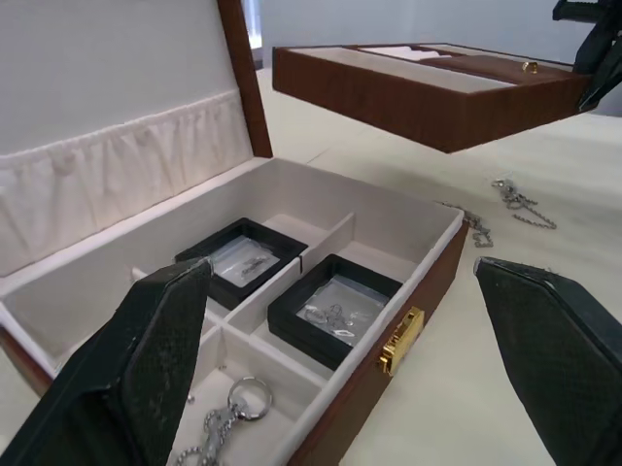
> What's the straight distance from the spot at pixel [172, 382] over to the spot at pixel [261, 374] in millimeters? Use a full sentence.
A string stretched from the spot at pixel [172, 382] to the spot at pixel [261, 374] would measure 127 mm.
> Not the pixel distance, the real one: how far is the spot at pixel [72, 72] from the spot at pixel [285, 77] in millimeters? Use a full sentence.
Going straight from the spot at pixel [72, 72] to the spot at pixel [285, 77] covers 131 mm.
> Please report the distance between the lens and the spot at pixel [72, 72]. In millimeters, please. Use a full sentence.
Along the camera's viewing axis, the spot at pixel [72, 72] is 222 mm out.
